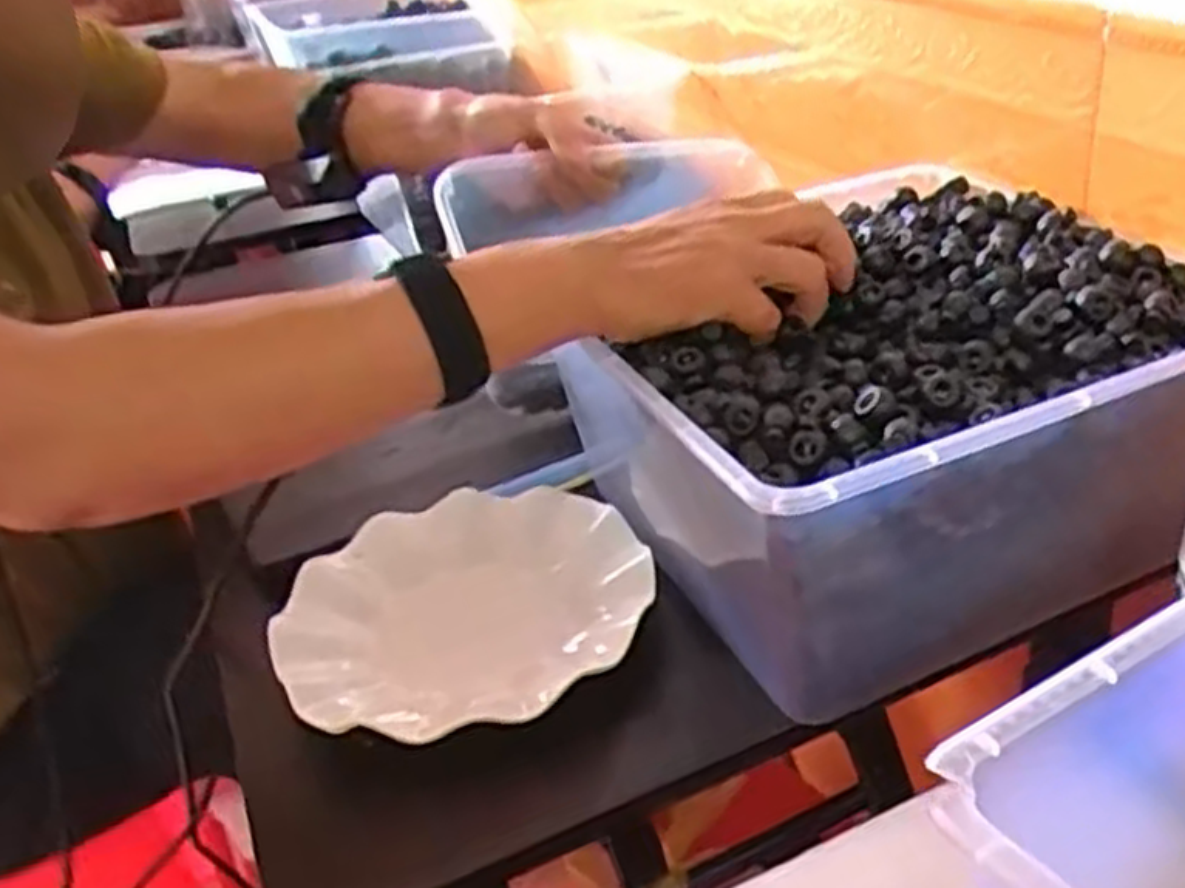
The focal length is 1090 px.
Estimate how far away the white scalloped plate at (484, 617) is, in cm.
56.1
